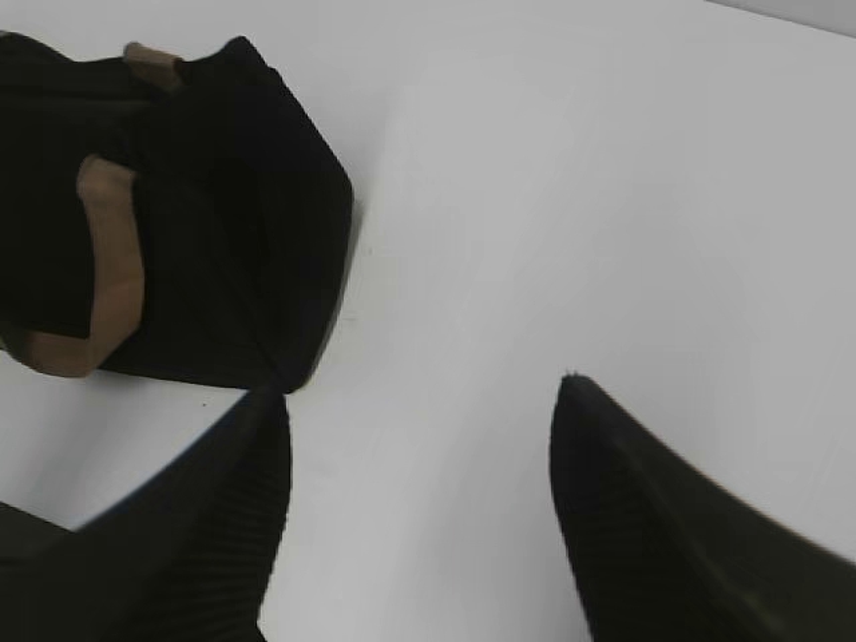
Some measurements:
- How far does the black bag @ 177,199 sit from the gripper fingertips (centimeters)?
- 23.9 centimeters.
